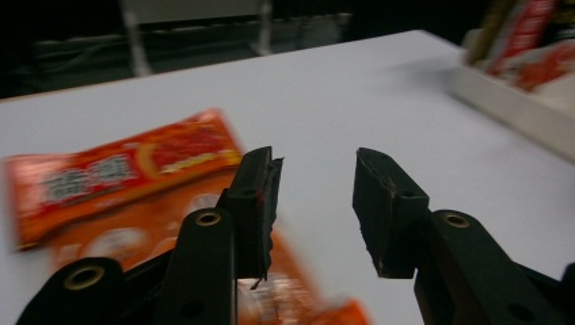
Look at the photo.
(1) The tray at (507, 109) is how far from the camera?
Solution: 0.400 m.
(2) What's the distance from my viewpoint to the spot at (309, 190)?
Solution: 0.284 m.
(3) The spot at (290, 96) — depth?
Solution: 0.406 m.
(4) How far is the spot at (404, 243) from where the picture was taken?
Solution: 0.075 m.
(5) Estimate how far from the lens the spot at (159, 122) is.
Solution: 0.331 m.
